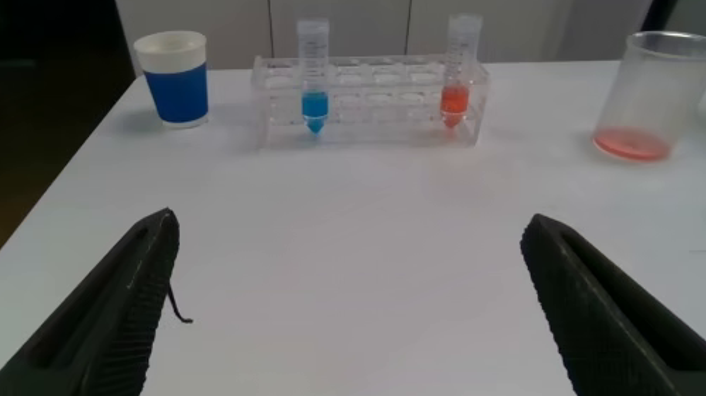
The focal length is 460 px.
Grasp planning: width of the cup seen at (181, 103)?
A: 111 mm B: 63 mm C: 342 mm D: 194 mm
B
Actual length of the cup seen at (181, 103), please.
A: 27 mm B: 54 mm C: 108 mm D: 13 mm
C
Which sits closer to the camera, the cup seen at (181, 103) or the blue-pigment test tube seen at (310, 26), in this frame?
A: the blue-pigment test tube B: the cup
A
